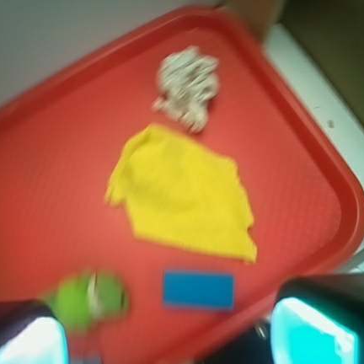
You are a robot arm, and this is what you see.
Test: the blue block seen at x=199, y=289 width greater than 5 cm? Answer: No
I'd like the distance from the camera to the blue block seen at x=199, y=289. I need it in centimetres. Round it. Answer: 26
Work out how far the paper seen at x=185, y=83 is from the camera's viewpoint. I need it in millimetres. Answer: 287
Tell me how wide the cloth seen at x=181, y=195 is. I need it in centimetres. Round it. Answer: 11
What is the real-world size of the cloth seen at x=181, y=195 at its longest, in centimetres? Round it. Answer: 15
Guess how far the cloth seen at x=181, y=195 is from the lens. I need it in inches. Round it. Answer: 11
